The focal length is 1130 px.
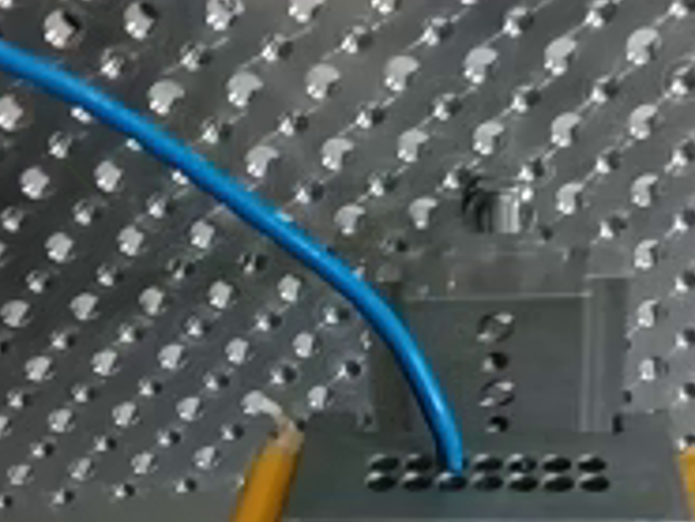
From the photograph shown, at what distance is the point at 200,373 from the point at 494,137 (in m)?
0.116

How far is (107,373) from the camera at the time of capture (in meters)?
0.346

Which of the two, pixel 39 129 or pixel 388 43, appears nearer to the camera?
pixel 388 43

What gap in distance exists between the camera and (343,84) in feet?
0.947

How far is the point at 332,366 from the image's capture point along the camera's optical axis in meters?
0.336

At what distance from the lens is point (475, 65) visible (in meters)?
0.281

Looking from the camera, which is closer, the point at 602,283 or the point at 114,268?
the point at 602,283

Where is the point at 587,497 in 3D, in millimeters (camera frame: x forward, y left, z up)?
(109, -24, -23)

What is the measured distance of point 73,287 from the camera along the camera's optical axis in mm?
330

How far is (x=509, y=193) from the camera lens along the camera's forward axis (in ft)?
0.962

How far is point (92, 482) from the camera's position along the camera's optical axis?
371mm

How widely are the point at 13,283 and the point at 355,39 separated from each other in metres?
0.123

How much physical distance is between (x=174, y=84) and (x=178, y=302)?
0.220 feet

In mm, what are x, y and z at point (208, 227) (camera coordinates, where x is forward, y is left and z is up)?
(314, 37, 9)

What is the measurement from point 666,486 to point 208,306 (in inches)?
9.09

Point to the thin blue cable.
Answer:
(140,129)

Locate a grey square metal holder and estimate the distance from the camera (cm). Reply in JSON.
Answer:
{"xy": [501, 328], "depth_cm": 18.5}

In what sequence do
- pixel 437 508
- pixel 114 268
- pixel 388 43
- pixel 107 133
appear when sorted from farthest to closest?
pixel 114 268
pixel 107 133
pixel 388 43
pixel 437 508

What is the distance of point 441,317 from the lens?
0.185 metres
